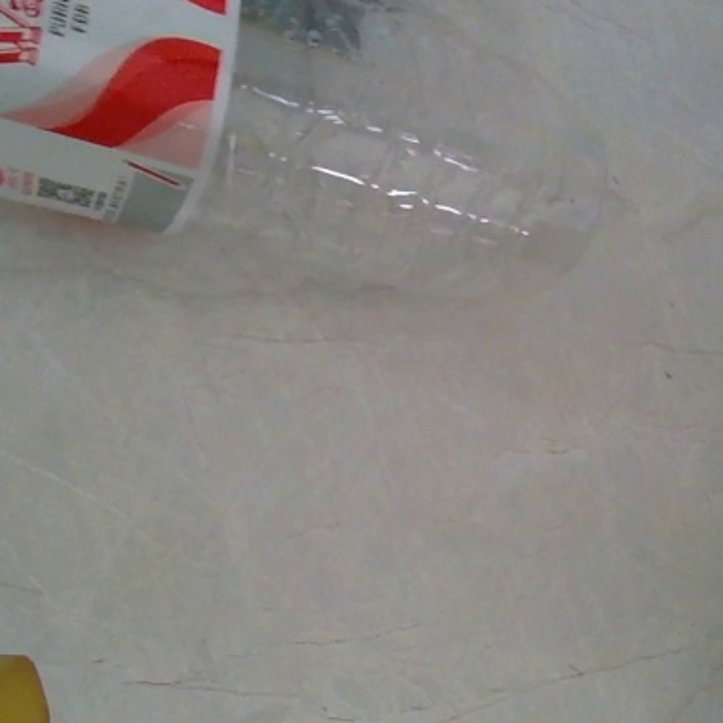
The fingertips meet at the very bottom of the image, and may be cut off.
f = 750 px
Query: I'm trying to aim at the bottle — tell me the sideways and up/down shift. Report lengths in mm. Just the number. Use signs: + is left and up.
Result: [+4, +49]
Query: What is the distance between the camera and the bottle (mm)? Just the number.
Result: 185
Query: How far is the red-white label beyond where the jaws currently end, along the gripper axis (mm)? Just the number.
Result: 87
